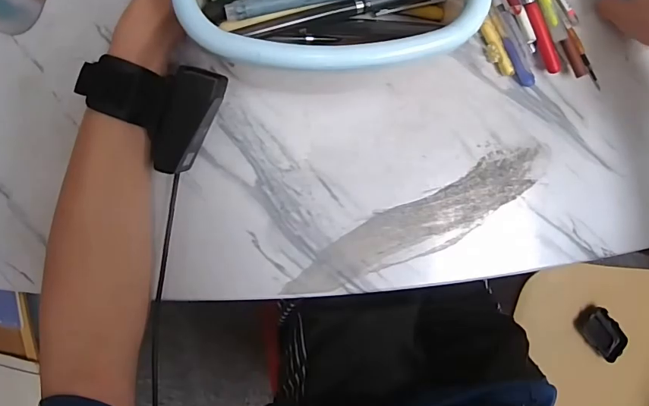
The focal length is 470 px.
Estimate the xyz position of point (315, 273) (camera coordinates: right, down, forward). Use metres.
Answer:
(-0.007, 0.050, 0.330)

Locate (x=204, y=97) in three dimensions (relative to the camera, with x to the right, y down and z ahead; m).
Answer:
(-0.076, -0.064, 0.280)

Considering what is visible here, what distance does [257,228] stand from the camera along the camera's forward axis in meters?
0.326

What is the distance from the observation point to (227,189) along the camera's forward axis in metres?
0.324

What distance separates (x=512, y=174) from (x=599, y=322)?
0.462m

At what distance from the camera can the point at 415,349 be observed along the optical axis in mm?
465

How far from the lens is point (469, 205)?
1.089ft

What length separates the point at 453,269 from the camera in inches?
13.16

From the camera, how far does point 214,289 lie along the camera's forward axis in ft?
1.065

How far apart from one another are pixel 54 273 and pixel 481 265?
11.68 inches

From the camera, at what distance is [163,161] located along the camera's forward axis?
29.1 centimetres

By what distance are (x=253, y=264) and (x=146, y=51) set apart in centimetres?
16.0

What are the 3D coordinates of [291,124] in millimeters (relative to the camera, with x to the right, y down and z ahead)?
(-23, -54, 324)

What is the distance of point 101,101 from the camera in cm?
26.2

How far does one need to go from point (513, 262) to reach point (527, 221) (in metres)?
0.033

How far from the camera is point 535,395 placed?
41.5 centimetres
